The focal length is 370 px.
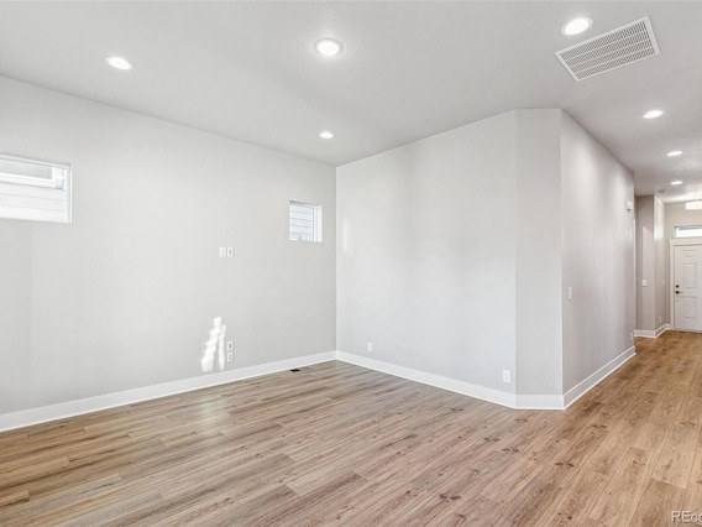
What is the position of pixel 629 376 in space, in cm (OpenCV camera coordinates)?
(377, 153, 489)

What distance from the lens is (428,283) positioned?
469 cm

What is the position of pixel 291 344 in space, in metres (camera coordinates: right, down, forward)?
(-0.87, 1.19, 5.39)

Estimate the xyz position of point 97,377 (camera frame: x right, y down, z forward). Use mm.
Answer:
(-2566, 1159, 3747)

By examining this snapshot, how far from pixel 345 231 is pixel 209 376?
9.43ft

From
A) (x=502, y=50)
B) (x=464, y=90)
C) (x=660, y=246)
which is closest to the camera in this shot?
(x=502, y=50)

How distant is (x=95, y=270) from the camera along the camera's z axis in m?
3.77

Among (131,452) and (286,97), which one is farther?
(286,97)

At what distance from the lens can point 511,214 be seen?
12.7 ft

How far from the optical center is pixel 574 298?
13.2ft

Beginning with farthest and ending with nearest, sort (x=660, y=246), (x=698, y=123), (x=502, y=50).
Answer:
1. (x=660, y=246)
2. (x=698, y=123)
3. (x=502, y=50)

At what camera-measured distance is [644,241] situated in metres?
7.95

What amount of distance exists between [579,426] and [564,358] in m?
0.71

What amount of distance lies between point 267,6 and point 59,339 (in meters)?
3.48

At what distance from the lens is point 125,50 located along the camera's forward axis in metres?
2.86

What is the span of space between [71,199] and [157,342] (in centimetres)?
169

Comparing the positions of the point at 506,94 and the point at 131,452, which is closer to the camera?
the point at 131,452

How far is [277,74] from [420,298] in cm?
305

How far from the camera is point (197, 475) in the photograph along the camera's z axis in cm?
257

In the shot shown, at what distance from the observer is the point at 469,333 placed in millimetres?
4210

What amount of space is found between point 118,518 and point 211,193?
3434 millimetres

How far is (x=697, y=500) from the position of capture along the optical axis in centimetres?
224

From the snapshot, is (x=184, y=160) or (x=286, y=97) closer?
(x=286, y=97)
